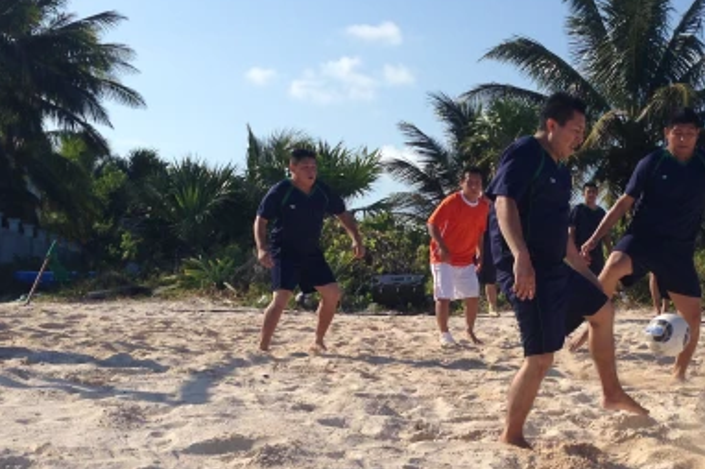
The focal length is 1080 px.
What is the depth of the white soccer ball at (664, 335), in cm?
652.7
